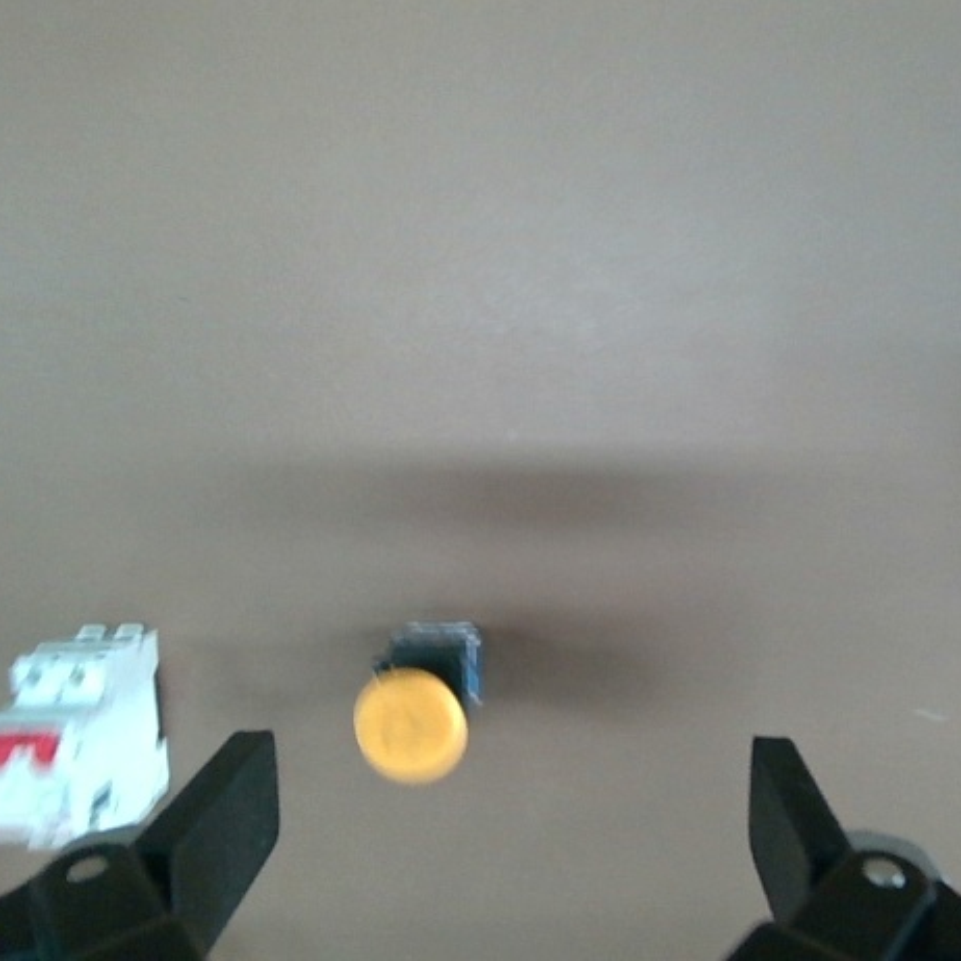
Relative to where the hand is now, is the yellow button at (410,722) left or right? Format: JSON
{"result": "left"}
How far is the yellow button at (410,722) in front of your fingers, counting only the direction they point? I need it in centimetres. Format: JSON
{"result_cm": 11.5}
